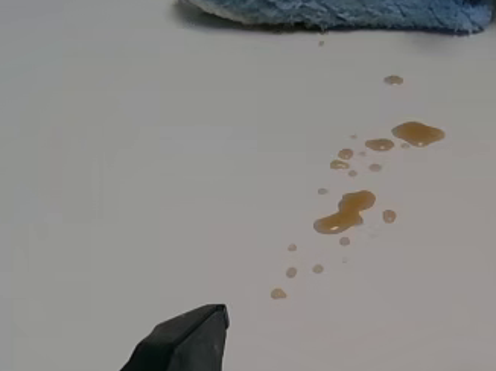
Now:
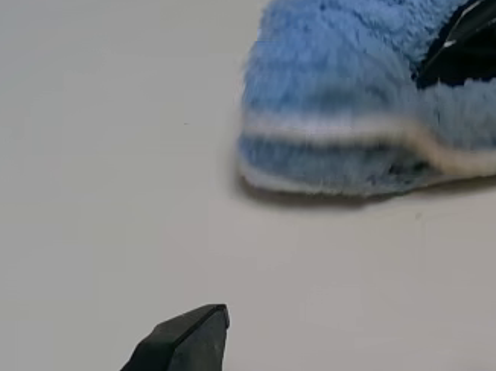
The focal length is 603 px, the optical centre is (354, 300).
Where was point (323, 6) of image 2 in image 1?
moved
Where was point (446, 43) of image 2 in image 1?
moved
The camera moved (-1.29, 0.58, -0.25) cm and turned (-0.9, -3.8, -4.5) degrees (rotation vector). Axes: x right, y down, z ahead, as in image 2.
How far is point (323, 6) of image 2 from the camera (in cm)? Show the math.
Same point in image 1: it moved, so can't triangulate
Depth ≈ 19.7 cm
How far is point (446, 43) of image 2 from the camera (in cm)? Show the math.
Same point in image 1: it moved, so can't triangulate
Depth ≈ 19.8 cm
